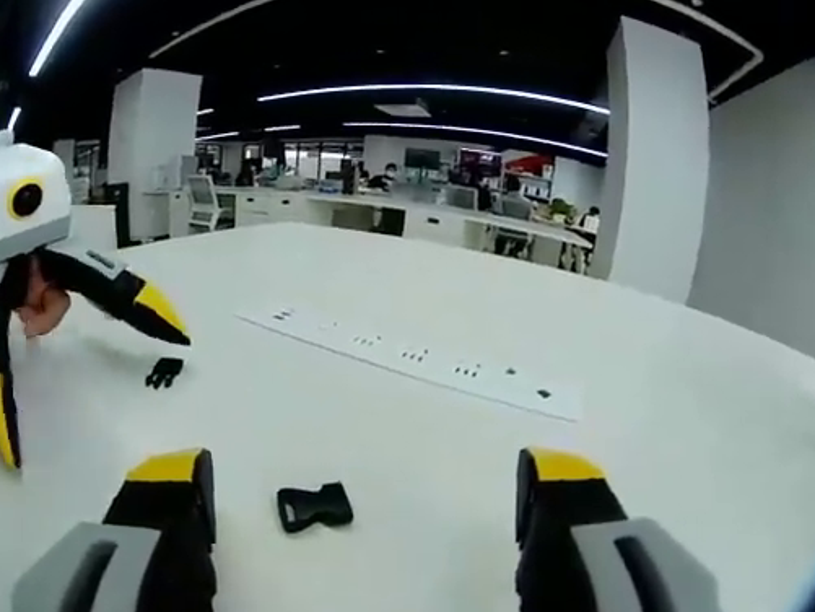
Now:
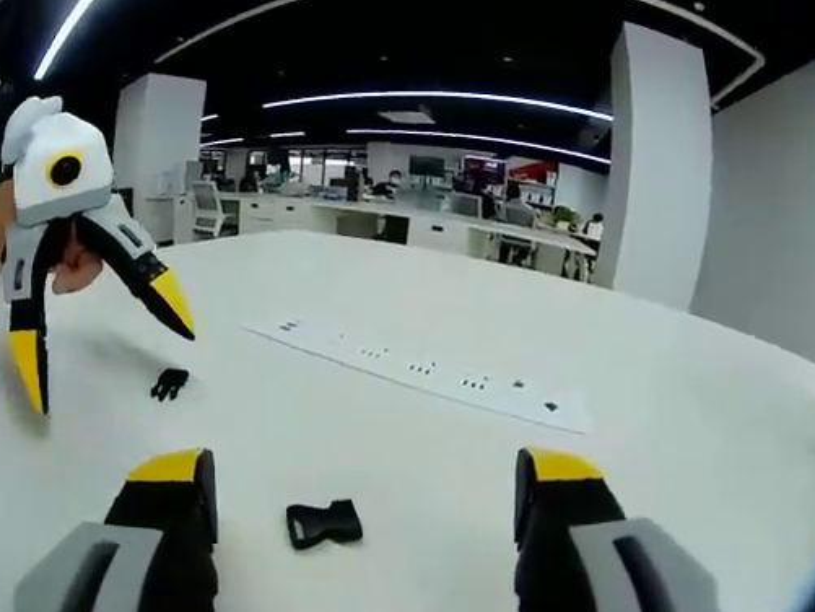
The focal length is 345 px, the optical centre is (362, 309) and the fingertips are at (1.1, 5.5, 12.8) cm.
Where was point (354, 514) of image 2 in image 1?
[344, 497]
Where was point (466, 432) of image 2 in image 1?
[458, 418]
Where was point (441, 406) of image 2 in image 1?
[434, 393]
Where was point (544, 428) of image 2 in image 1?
[537, 416]
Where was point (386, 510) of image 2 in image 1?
[377, 494]
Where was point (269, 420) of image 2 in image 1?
[262, 407]
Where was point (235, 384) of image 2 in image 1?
[228, 373]
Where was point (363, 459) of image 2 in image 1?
[355, 446]
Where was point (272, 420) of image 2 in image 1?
[265, 407]
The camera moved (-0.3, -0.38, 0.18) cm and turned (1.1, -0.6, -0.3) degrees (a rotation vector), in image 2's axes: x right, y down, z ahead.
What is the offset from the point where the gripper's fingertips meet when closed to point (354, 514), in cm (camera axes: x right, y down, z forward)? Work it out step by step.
Match in image 1: (344, 497)
Lens distortion: too large to triangulate
Depth by eye ≈ 12.4 cm
Right of the camera ≈ -0.3 cm
Down from the camera ≈ 8.5 cm
From the fingertips = (right, down, depth) - fingertips = (-0.3, 8.5, 12.4) - (1.1, 5.5, 12.8) = (-1.4, 3.0, -0.4) cm
Between the fingers? no
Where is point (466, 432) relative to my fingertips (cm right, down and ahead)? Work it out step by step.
Match in image 1: (458, 418)
Lens distortion: small
With the camera's turn undone = (458, 418) rotated by (-1.1, 0.6, 0.3) degrees = (462, 426)
Disparity in y = 426 - 432 = -6 px, too small to triangulate
Depth by eye ≈ 19.2 cm
Right of the camera ≈ 6.2 cm
Down from the camera ≈ 7.4 cm
From the fingertips = (right, down, depth) - fingertips = (6.2, 7.4, 19.2) - (1.1, 5.5, 12.8) = (5.1, 1.9, 6.4) cm
Between the fingers? no
